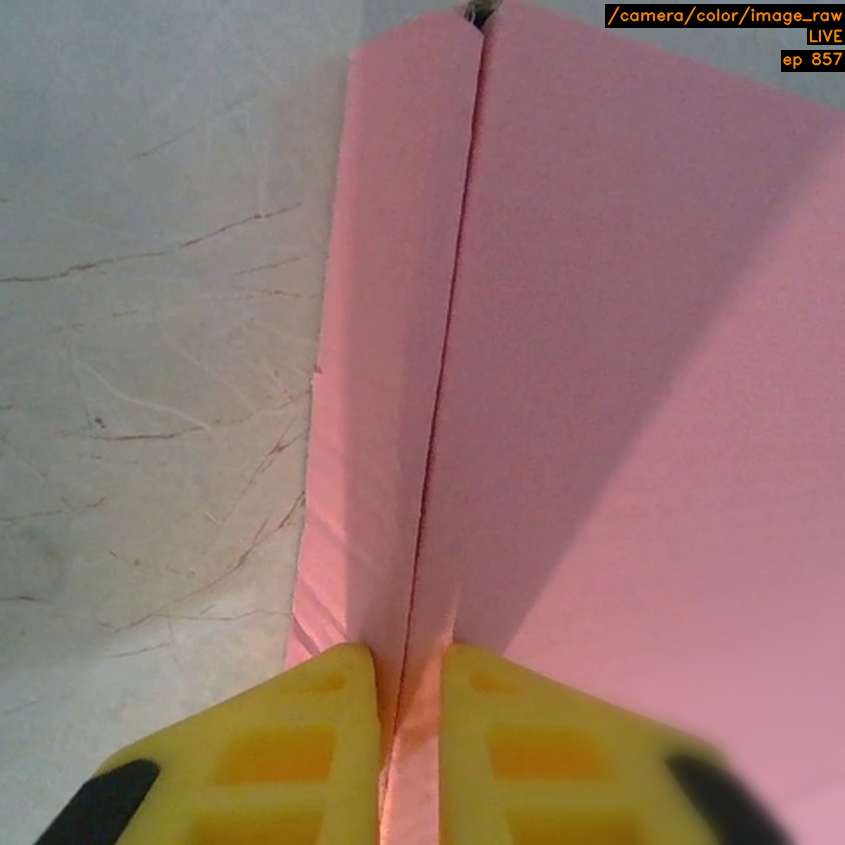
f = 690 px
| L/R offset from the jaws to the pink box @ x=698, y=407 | right by 4 centimeters |
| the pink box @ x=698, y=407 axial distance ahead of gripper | 2 centimeters |
